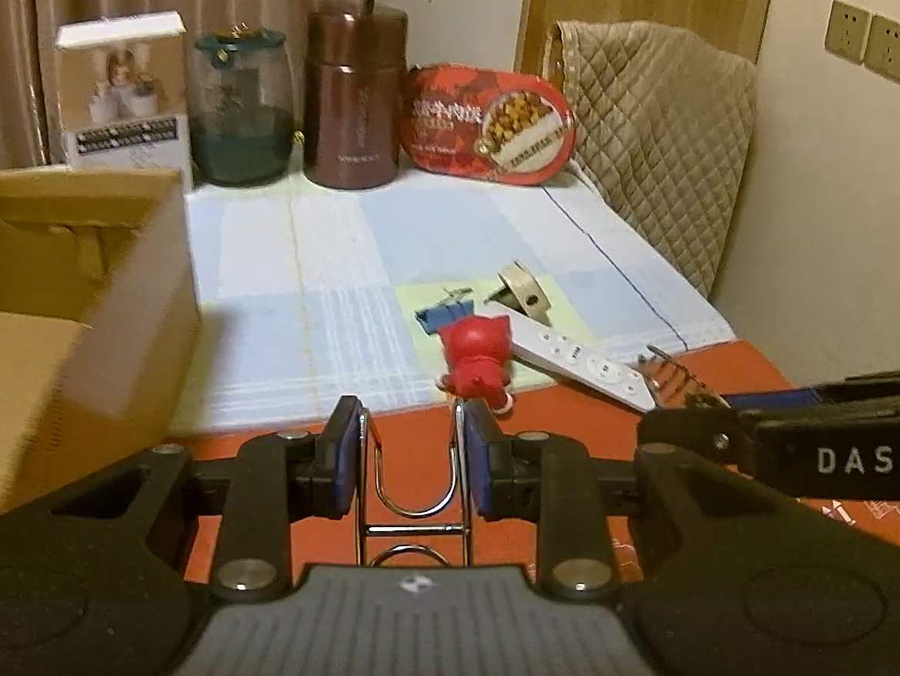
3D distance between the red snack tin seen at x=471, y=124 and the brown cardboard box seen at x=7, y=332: 528mm
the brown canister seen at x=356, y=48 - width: 109mm
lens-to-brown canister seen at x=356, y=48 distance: 551mm
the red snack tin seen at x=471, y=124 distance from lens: 649mm
